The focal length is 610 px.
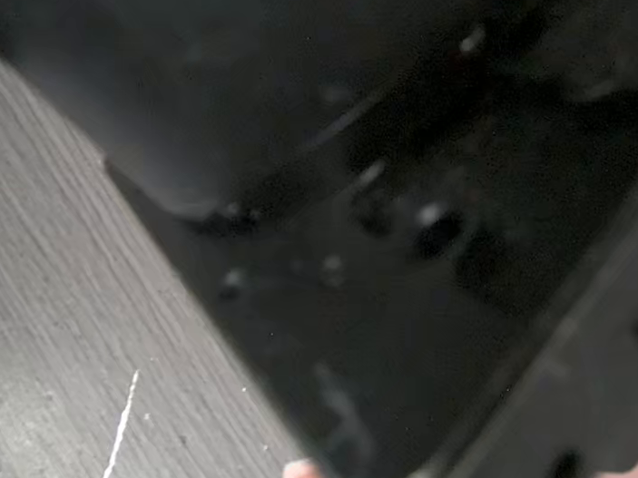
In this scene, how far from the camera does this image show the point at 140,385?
24.9 cm

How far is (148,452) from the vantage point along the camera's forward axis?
0.244 metres

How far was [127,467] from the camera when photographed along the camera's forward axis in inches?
9.56

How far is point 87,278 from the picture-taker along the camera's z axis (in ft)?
0.843

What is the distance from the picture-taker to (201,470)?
9.51 inches
